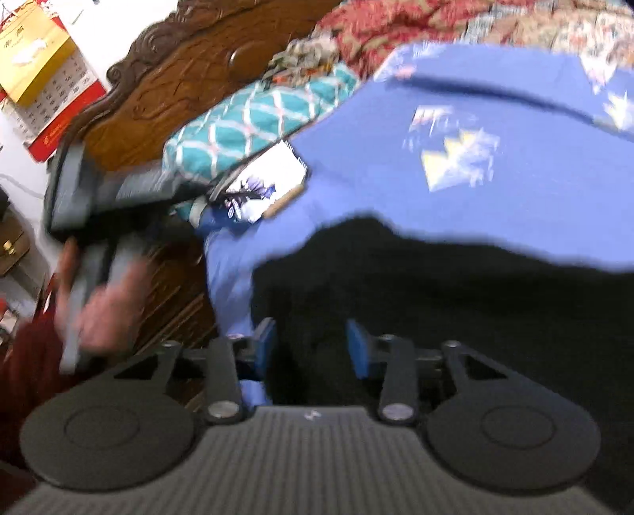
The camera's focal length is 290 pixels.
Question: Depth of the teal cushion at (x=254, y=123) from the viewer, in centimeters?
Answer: The camera sees the teal cushion at (x=254, y=123) at a depth of 70.8cm.

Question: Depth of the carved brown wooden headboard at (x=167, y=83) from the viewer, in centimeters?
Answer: The camera sees the carved brown wooden headboard at (x=167, y=83) at a depth of 81.0cm.

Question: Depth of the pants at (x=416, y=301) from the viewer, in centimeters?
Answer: The camera sees the pants at (x=416, y=301) at a depth of 19.5cm.

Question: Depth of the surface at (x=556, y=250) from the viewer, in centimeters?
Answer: The camera sees the surface at (x=556, y=250) at a depth of 18.2cm.

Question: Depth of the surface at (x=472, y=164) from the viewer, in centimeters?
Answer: The camera sees the surface at (x=472, y=164) at a depth of 30.2cm.

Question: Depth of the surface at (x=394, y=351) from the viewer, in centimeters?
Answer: The camera sees the surface at (x=394, y=351) at a depth of 8.8cm.

